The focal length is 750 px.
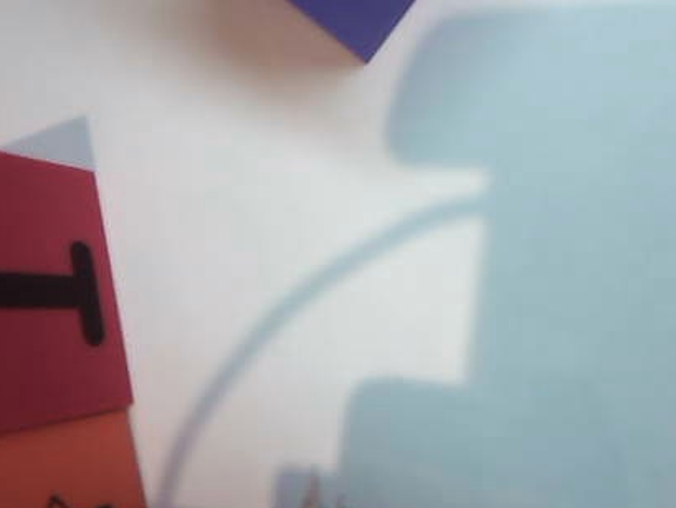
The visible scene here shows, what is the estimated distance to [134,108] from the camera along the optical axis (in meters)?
0.166

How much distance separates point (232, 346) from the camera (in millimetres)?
153

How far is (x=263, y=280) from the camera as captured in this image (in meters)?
0.151

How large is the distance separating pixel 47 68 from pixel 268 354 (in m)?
0.085

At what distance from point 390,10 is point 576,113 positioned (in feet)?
0.126

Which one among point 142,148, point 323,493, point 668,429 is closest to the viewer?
point 668,429

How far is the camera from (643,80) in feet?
0.407

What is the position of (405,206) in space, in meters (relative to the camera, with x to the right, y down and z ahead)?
(0.013, -0.009, 0.140)

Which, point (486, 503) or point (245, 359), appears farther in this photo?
point (245, 359)

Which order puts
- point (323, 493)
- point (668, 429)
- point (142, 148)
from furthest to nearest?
1. point (142, 148)
2. point (323, 493)
3. point (668, 429)

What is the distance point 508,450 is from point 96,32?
0.125 m

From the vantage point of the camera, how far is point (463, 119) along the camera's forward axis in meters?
0.136

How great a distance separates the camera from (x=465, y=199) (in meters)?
0.135

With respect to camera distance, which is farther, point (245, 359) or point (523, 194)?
point (245, 359)

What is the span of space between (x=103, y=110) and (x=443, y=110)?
0.078 metres

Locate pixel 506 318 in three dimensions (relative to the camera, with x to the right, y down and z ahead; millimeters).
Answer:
(30, 11, 131)

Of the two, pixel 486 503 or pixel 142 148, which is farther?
pixel 142 148

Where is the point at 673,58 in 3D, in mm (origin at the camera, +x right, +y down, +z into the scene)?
(56, -33, 122)

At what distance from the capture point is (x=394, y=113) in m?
0.142

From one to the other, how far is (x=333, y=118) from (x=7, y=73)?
84 millimetres

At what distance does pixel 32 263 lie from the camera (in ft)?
0.475

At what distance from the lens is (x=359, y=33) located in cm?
13.5

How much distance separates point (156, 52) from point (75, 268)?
0.049 meters
